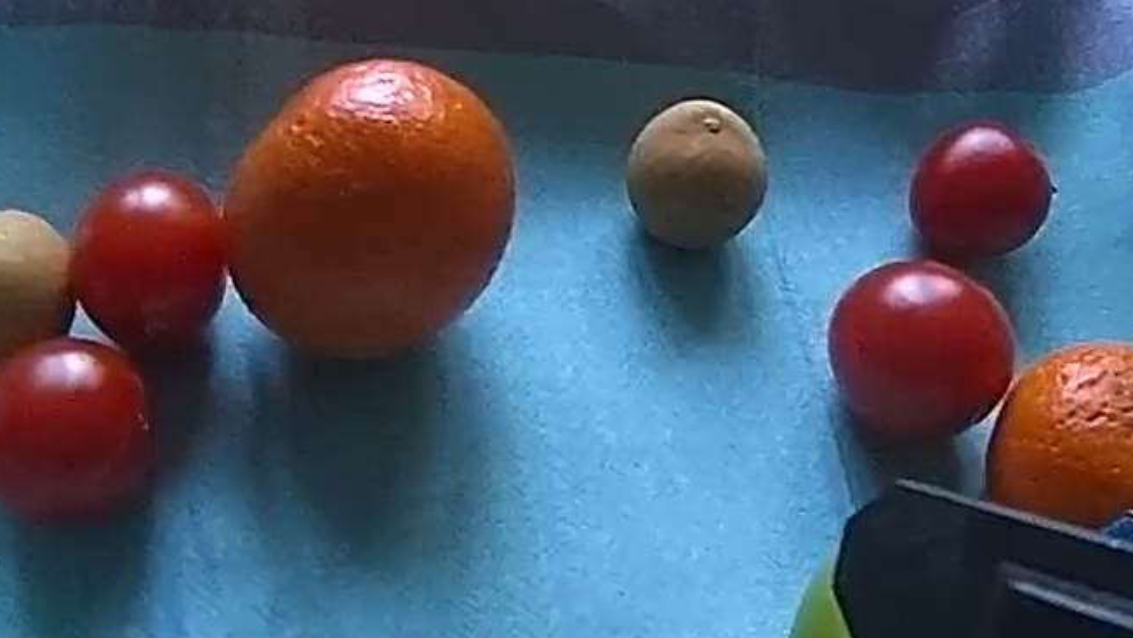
If pixel rows were numbered from the bottom of the photo upward, which of the orange at pixel <367, 211> or the tomato at pixel <918, 345> would sit on a higher-numbered row?

the orange

Told to pick the object farther right in the photo, which should the robot choose: the orange at pixel <367, 211> or the tomato at pixel <918, 345>?

the tomato

